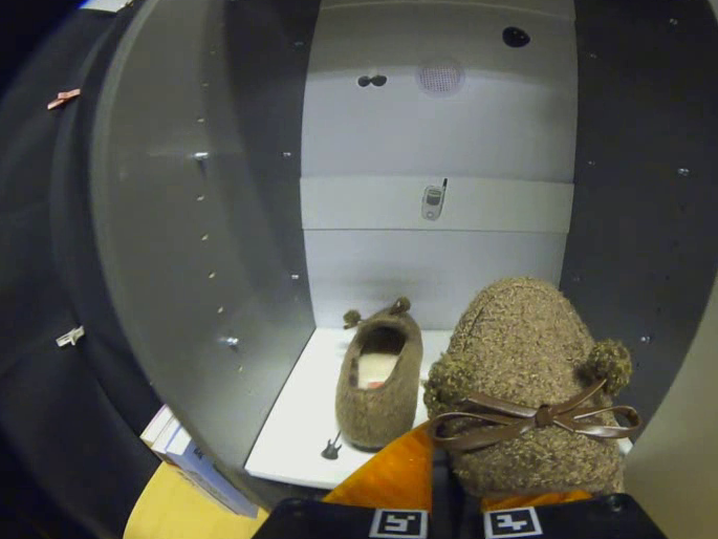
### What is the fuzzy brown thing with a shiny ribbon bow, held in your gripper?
A slipper

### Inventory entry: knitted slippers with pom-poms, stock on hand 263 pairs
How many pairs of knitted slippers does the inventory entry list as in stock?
The entry lists 263 pairs in stock.

### Find the distance between the spot at pixel [386, 90] and the camera. (Unit: cm)
The distance between the lens and the spot at pixel [386, 90] is 36.8 centimeters.

### depth from camera for the spot at pixel [280, 57]
(Unit: cm)
In camera coordinates, the spot at pixel [280, 57] has a depth of 30.0 centimeters.

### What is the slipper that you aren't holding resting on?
The white shelf surface

### Is the camera closer to the spot at pixel [324, 317] than to the spot at pixel [694, 81]?
No

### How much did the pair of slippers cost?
I can't tell what the slippers cost from what I can see.

### how far away is the white cabinet floor at [294, 430] from the camera in this shot
(Unit: cm)
From the look of it, the white cabinet floor at [294, 430] is 29.0 centimeters from the camera.

